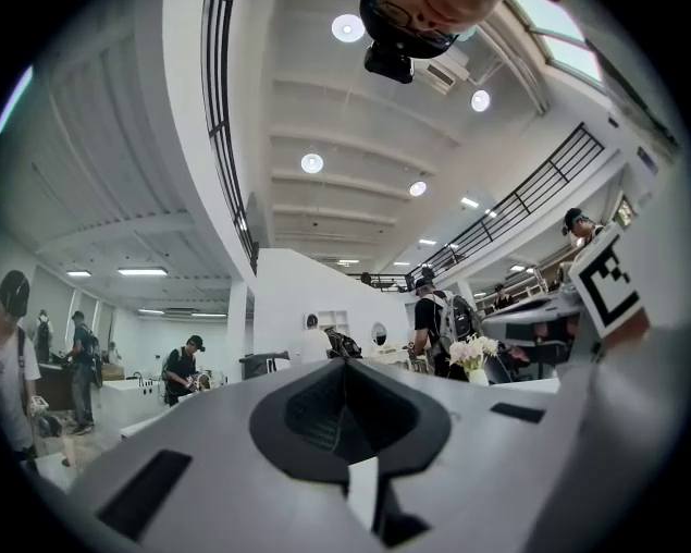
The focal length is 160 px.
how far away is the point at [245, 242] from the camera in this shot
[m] 3.538 m
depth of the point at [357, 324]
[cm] 416.7 cm
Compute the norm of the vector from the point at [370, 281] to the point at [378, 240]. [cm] 323.7 cm
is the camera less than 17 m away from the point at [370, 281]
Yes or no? yes
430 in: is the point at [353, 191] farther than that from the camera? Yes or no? no
